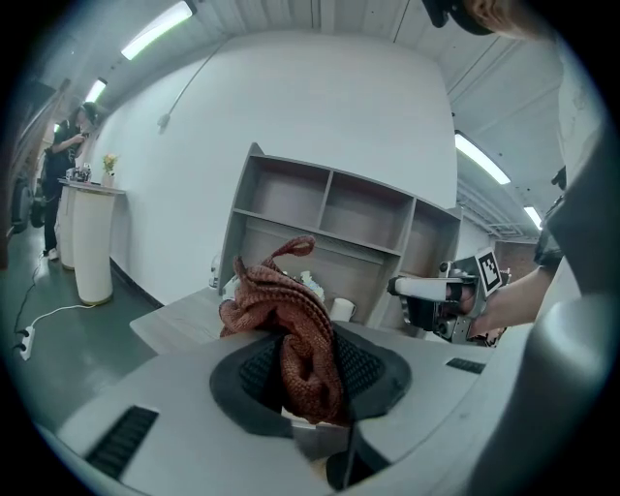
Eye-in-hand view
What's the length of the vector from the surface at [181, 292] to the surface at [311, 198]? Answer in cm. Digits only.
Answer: 90.7
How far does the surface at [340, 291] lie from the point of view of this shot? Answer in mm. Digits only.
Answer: 614
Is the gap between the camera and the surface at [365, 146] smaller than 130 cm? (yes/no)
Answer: yes
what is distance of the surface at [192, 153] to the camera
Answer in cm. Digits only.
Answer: 63.0
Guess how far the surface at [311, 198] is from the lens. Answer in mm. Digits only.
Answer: 595
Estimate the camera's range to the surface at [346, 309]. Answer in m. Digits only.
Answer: 0.556
